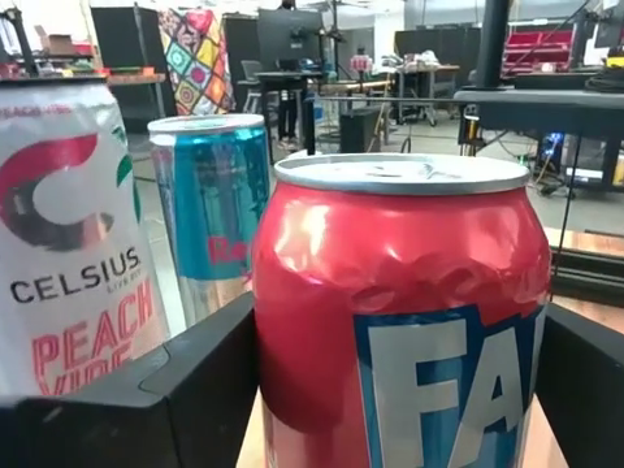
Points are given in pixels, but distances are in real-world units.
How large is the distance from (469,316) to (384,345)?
0.048ft

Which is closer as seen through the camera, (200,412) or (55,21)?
(200,412)

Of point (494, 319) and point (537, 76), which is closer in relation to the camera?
point (494, 319)

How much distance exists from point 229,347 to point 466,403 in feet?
0.144

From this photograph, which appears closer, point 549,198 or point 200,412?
point 200,412

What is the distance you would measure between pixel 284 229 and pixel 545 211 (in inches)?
125.29

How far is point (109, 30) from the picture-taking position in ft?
15.331

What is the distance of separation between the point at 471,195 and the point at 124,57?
17.926 ft

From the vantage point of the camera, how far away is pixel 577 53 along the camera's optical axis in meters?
3.221

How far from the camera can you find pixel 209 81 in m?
5.574

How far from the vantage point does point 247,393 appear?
0.299ft

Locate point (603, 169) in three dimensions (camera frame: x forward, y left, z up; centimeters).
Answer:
(299.5, -223.1, 49.4)

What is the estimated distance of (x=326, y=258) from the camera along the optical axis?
2.72 inches

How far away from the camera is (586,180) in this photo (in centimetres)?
304.4

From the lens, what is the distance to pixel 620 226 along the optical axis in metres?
2.461

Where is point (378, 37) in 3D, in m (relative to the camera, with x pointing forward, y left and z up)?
(5.204, -0.842, 2.461)

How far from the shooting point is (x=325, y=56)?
157.77 inches

